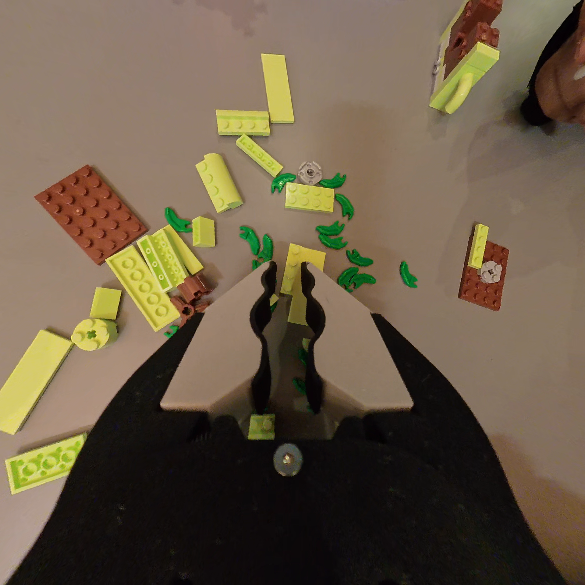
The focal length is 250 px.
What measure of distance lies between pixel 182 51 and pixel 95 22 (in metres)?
0.05

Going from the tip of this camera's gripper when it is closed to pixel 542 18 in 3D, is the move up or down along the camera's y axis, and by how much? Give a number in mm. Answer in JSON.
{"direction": "up", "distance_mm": 234}

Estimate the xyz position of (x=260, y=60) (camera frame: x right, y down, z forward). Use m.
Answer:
(-0.022, -0.158, 0.168)

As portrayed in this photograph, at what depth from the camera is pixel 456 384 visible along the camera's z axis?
16.8cm

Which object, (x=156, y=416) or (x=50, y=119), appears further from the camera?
(x=50, y=119)

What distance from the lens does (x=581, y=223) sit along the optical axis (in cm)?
20.4

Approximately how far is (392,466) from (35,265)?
7.19 inches

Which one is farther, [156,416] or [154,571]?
[156,416]

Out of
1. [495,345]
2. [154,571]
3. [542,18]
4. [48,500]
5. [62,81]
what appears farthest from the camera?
[542,18]

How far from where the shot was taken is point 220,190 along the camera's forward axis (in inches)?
5.72

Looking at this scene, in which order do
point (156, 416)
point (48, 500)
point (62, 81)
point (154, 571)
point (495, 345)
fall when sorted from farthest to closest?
point (495, 345), point (62, 81), point (48, 500), point (156, 416), point (154, 571)

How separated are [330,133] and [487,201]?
0.13 metres

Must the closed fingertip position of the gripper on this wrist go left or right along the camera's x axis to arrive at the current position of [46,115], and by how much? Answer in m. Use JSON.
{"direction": "left", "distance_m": 0.139}

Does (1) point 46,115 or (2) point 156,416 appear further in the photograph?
(1) point 46,115

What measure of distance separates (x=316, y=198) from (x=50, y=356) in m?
0.17

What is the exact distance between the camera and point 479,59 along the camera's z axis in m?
0.15

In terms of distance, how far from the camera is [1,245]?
0.421 ft

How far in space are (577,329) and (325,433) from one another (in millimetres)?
215

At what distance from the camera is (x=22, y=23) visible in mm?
142

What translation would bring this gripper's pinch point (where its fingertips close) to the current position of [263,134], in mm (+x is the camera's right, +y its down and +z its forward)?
(-19, -87, 6)

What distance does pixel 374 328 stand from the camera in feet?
0.29

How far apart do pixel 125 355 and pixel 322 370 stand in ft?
0.38

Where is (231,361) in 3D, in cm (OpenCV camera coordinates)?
(-1.9, 2.1, 7.6)

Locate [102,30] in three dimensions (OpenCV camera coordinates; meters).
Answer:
(-0.116, -0.160, 0.150)

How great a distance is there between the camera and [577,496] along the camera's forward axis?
0.17 metres

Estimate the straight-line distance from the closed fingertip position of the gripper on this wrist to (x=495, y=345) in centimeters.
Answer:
15.7

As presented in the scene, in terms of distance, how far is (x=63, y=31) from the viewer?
14.6 cm
